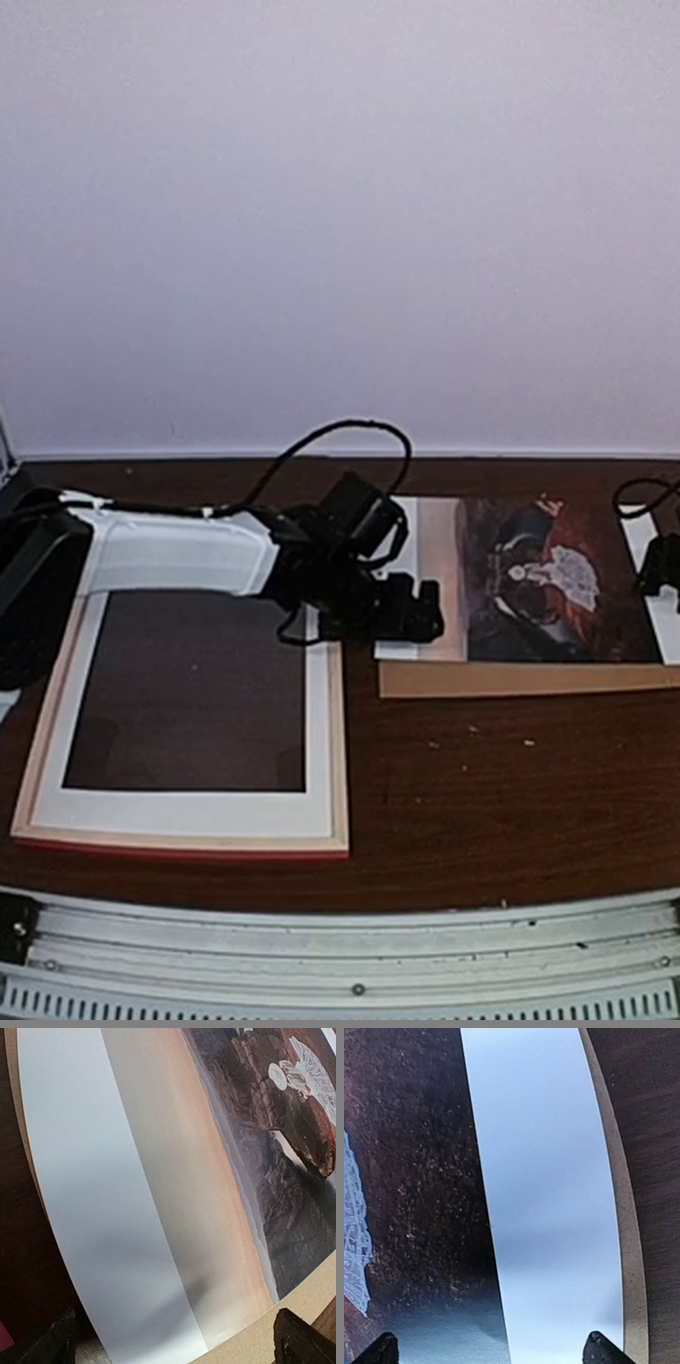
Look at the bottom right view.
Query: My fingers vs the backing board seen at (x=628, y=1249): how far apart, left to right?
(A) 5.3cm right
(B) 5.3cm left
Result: A
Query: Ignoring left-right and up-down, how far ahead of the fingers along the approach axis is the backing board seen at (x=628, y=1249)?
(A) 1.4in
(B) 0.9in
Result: B
